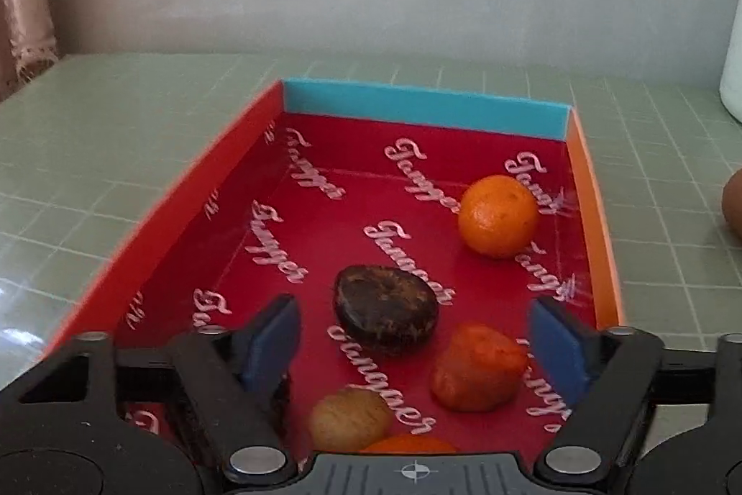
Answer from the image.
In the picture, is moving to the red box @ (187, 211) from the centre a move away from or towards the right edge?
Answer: Away from
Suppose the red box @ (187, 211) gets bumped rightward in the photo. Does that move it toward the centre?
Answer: Yes
